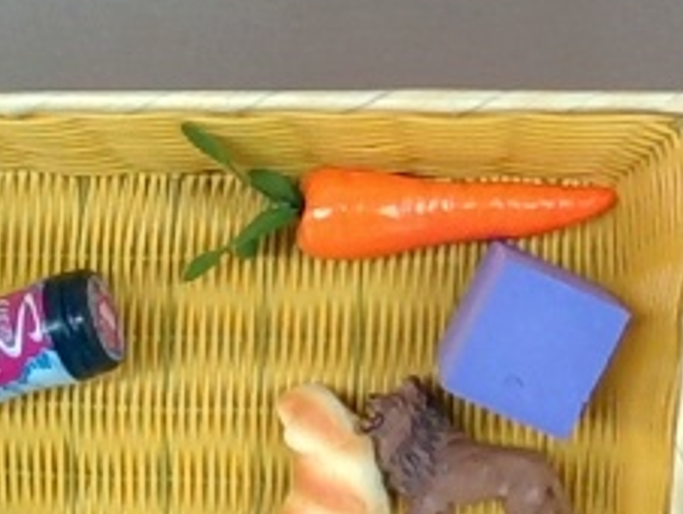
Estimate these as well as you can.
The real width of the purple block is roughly 0.067 meters.
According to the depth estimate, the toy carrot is 0.510 meters from the camera.
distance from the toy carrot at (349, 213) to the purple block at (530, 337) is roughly 0.096 meters
